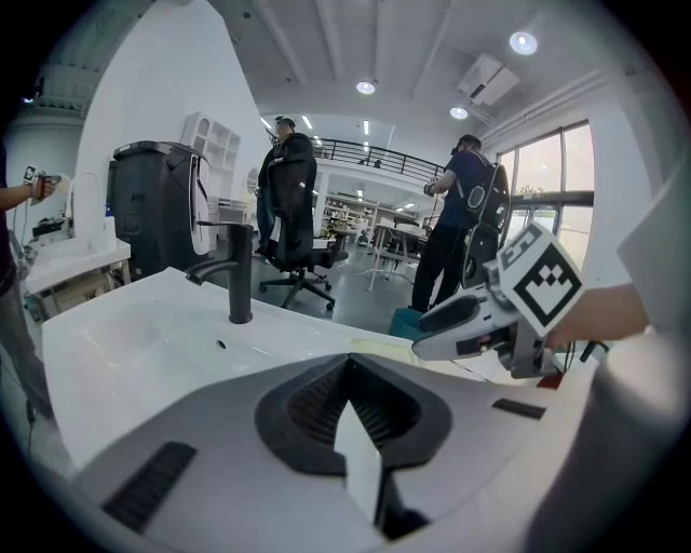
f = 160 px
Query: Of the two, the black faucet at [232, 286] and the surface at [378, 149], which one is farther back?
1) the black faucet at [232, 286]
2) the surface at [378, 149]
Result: 2) the surface at [378, 149]
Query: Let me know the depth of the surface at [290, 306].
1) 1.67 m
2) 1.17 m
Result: 2) 1.17 m
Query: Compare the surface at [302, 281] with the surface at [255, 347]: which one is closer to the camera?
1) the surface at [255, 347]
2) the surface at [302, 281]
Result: 1) the surface at [255, 347]
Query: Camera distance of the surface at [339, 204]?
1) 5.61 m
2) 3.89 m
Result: 1) 5.61 m
